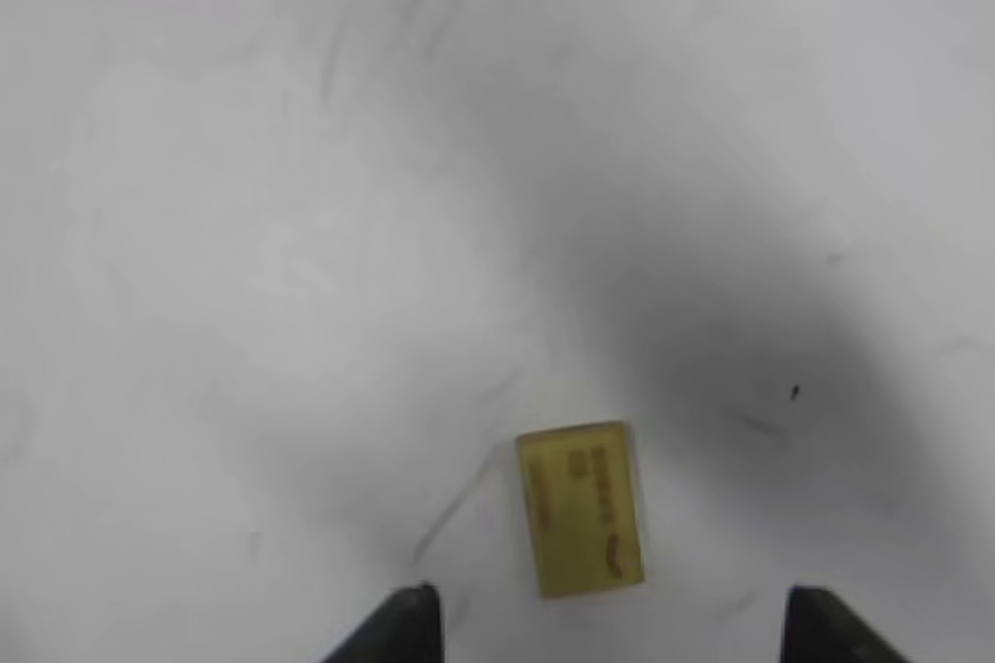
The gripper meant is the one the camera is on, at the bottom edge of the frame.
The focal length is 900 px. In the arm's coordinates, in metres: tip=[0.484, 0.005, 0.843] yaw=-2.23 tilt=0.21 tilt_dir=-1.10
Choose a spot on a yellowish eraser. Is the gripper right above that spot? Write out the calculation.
Yellowish eraser: pixel (576, 470)
Spot straight below the gripper: (575, 504)
Error right in the image ≈ 0.000 m
Error up in the image ≈ 0.008 m
Image right, in the arm's axes = (cos(yaw), sin(yaw)) = (cos(-2.23), sin(-2.23)) = (-0.612, -0.790)
Image up, in the arm's axes = (-sin(yaw), cos(yaw)) = (0.790, -0.612)
Move = error right · image right + error up · image up = 0.000 · (-0.612, -0.790) + 0.008 · (0.790, -0.612) = (0.006, -0.005) m
Goal = tip + move = (0.484, 0.005) + (0.006, -0.005) = (0.490, 0.000) m
Length of the move = √(0.006² + (-0.005)²) = 0.008 m
Lined up (within 0.02 m)? 0.008 < 0.02, so yes
